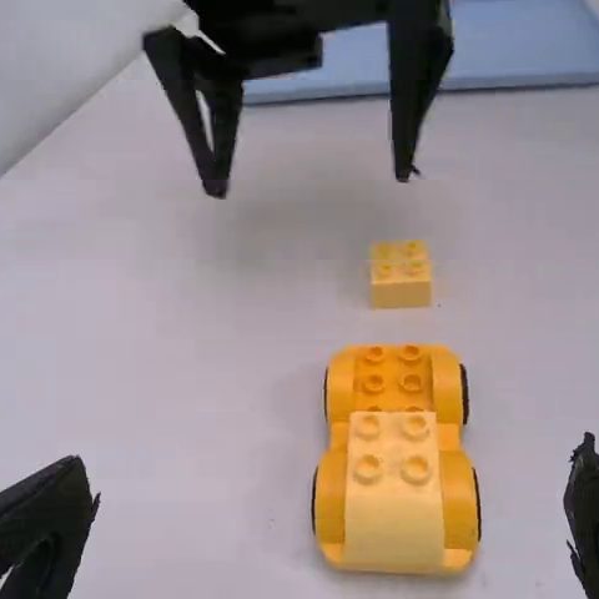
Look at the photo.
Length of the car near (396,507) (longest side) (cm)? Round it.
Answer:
About 10cm.
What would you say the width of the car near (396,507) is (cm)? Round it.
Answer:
About 5cm.
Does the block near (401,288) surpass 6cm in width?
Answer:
Nope.
